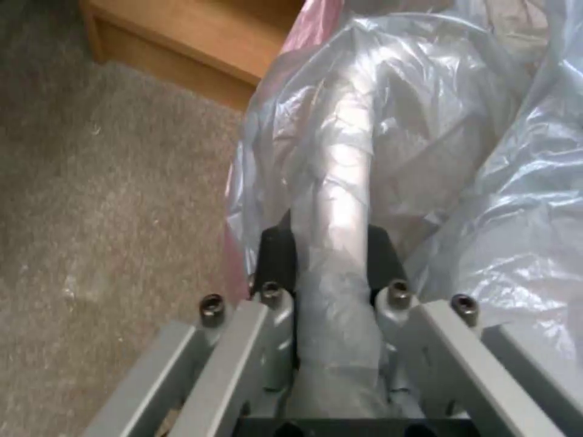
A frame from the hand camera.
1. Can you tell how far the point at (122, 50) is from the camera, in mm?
394 mm
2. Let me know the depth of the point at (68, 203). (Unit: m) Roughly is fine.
0.33 m
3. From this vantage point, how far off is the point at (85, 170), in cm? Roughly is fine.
35 cm
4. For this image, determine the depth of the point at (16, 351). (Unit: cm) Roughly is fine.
27 cm
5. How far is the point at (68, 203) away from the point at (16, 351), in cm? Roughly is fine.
12 cm
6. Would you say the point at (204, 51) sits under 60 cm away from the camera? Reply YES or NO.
YES
